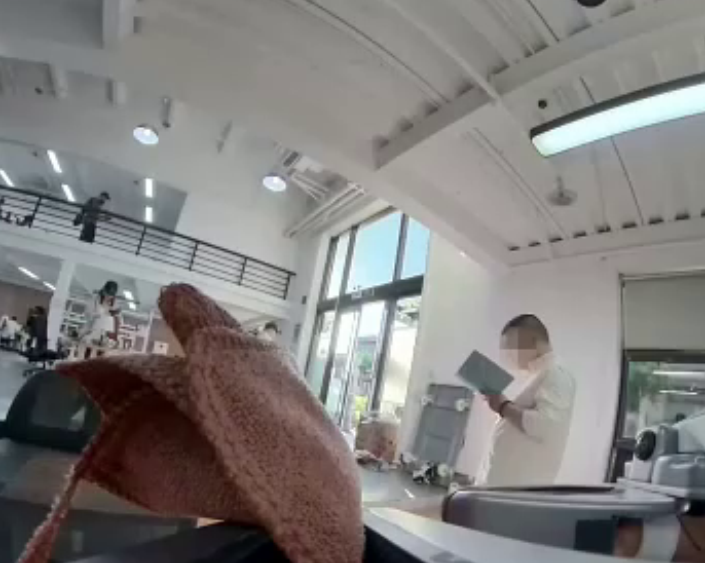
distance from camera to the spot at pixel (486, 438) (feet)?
9.2
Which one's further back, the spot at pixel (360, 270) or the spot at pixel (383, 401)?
spot at pixel (360, 270)
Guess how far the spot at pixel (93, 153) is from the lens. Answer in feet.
16.3
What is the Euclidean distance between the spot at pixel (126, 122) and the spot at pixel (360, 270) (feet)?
18.7
